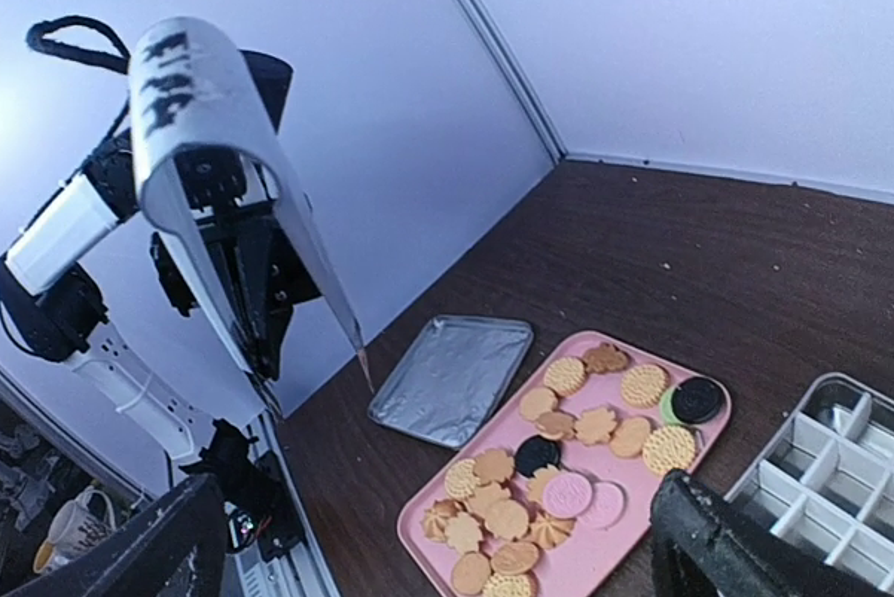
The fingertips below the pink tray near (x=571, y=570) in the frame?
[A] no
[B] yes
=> A
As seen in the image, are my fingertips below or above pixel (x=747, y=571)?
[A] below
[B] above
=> B
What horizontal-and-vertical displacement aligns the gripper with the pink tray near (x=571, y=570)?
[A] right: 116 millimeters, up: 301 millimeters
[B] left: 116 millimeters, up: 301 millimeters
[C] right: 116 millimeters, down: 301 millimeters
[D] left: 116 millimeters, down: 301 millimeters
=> C
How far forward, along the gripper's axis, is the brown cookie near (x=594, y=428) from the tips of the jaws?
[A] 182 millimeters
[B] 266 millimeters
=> B
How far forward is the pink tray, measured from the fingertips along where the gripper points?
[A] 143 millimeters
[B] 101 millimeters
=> A
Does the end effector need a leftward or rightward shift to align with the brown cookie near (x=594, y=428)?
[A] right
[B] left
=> A
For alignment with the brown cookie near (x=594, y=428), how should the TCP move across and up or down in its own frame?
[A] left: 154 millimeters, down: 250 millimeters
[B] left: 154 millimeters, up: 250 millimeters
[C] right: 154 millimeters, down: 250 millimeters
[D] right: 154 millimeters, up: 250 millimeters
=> C
